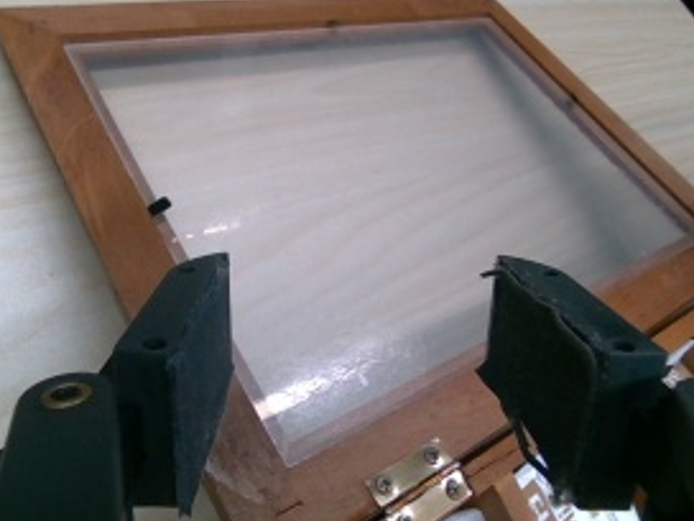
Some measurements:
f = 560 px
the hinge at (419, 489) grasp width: 1.6 centimetres
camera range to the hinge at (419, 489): 13.2 centimetres
